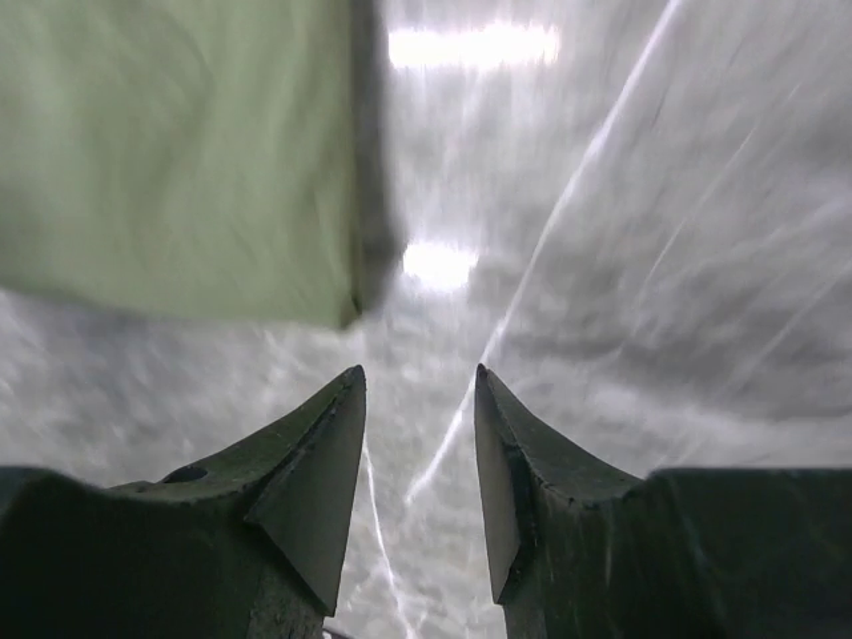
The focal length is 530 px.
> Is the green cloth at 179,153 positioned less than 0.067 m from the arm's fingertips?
no
